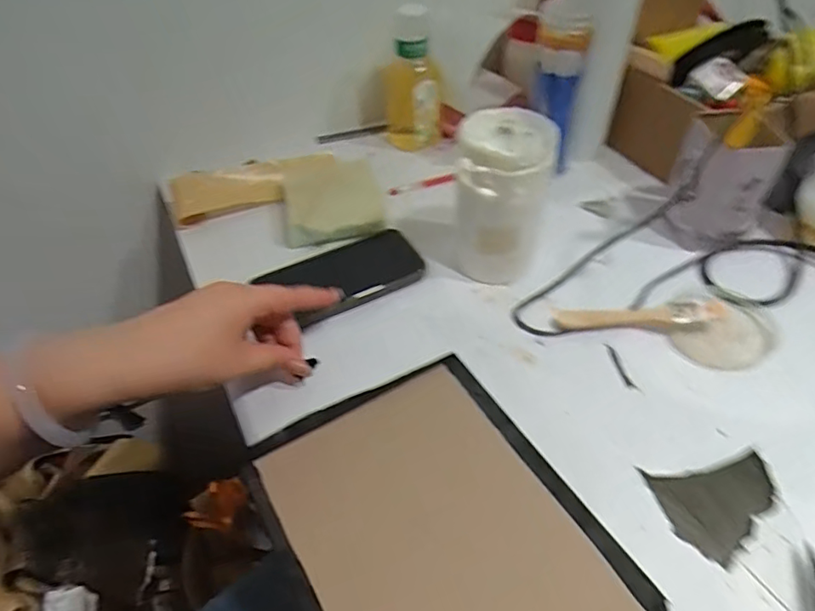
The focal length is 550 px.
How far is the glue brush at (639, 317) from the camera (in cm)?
47.1
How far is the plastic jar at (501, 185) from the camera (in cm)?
50.6
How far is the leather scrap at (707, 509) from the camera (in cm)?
38.5
